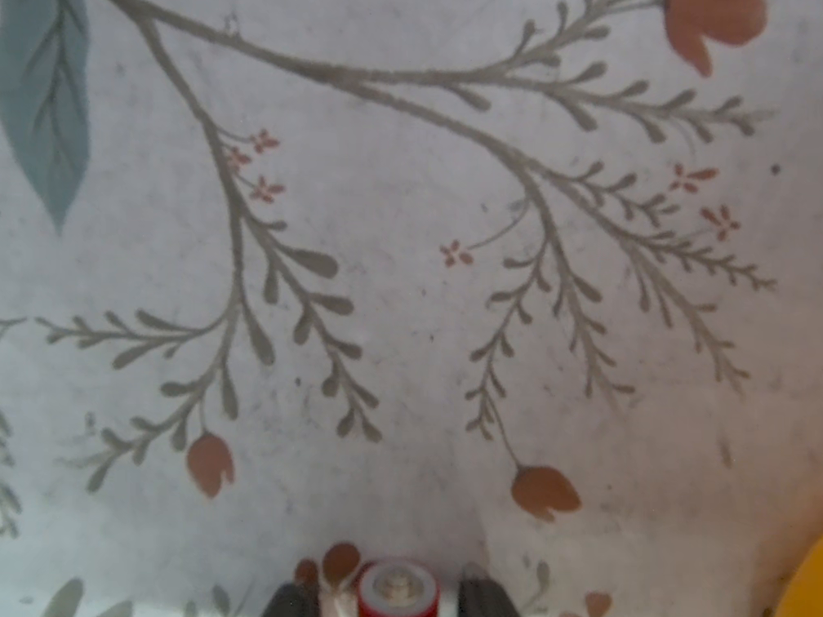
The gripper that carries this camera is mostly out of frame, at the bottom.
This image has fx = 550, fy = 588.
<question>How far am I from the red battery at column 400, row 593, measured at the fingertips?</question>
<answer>Looks like 0.007 metres.</answer>
